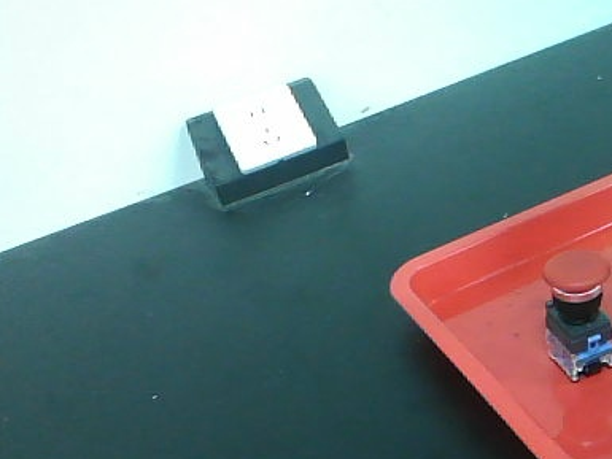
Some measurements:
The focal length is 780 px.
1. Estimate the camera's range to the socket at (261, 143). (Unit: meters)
It's roughly 0.813 meters from the lens.
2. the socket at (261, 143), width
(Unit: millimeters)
About 145 millimeters across.
